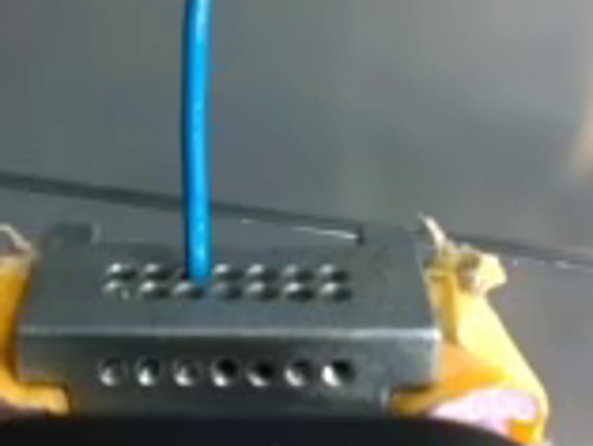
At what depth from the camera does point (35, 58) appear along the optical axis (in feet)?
1.036

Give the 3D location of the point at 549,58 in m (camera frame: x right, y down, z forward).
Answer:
(0.060, -0.039, 0.275)

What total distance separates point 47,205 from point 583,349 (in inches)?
6.01

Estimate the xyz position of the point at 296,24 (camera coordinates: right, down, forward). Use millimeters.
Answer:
(0, -51, 292)

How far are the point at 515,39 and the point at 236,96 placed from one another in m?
0.073

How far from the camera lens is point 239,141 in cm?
30.3

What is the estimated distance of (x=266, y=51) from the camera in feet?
0.969

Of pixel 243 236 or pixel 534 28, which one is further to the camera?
pixel 243 236

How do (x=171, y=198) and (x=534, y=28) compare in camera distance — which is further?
(x=171, y=198)

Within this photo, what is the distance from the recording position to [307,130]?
11.70 inches

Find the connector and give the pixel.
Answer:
(220,311)

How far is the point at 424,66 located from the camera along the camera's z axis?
0.285m

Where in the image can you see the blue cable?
(202, 5)

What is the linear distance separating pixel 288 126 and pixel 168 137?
0.035 meters

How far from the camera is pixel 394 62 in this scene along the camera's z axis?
0.287m

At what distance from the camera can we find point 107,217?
0.321 metres

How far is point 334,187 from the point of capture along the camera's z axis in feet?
0.979

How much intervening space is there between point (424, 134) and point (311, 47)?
0.036 metres
